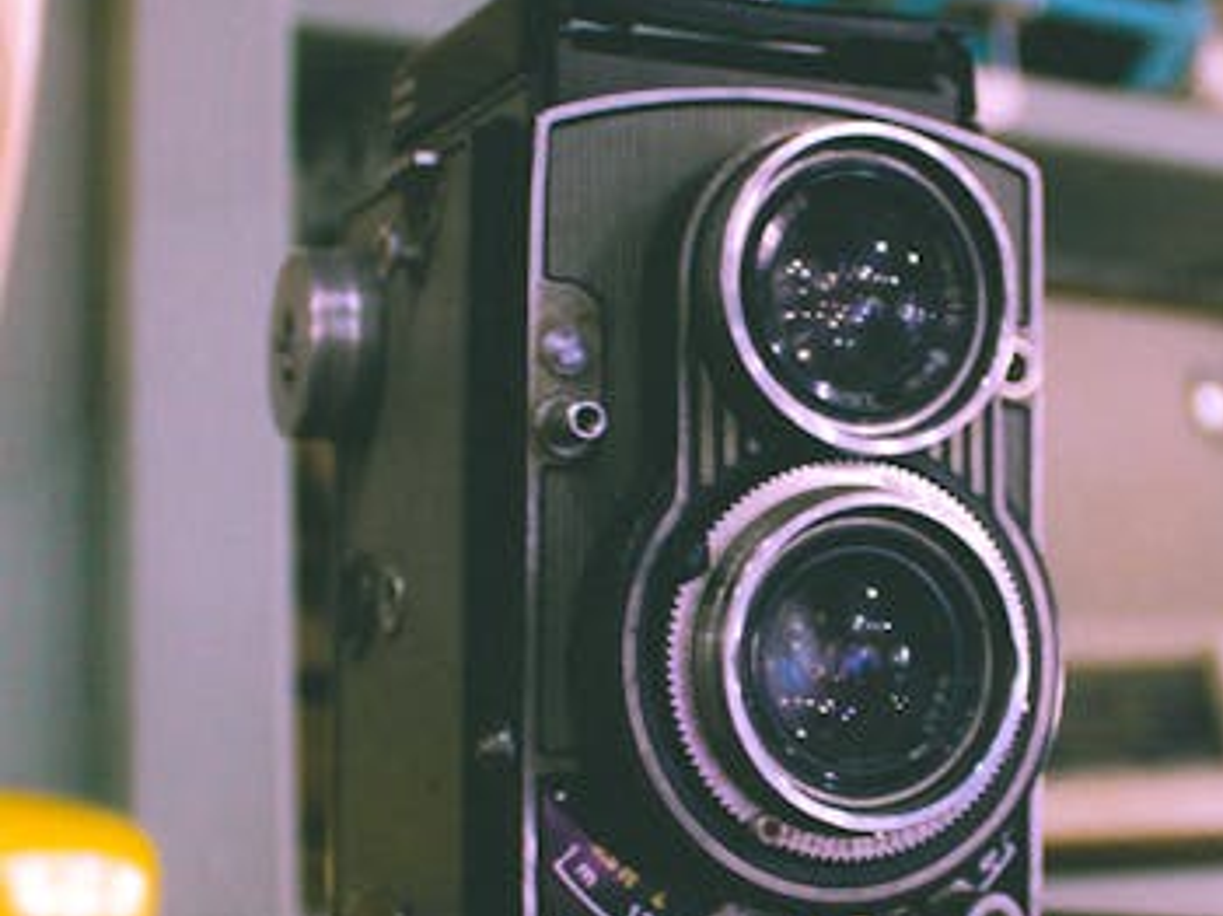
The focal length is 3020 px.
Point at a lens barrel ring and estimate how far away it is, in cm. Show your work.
Pixel: (850, 673)
Edges: (770, 875), (920, 473)
Size in pixels = sqrt((920 - 770)^2 + (875 - 473)^2) = 429 px
Real size ≈ 5.4 cm
Distance from the camera = focal length * real size / size in pixels = 3020 * 5.4 / 429 = 38.0 cm
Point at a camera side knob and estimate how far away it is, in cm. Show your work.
Pixel: (326, 344)
Edges: (319, 435), (330, 253)
Size in pixels = sqrt((330 - 319)^2 + (435 - 253)^2) = 182 px
Real size ≈ 2.6 cm
Distance from the camera = focal length * real size / size in pixels = 3020 * 2.6 / 182 = 43.1 cm
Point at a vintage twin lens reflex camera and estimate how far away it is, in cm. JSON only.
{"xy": [683, 536], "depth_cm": 37.4}
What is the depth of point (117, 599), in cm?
56.2
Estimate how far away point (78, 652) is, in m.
0.58
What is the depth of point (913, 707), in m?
0.39
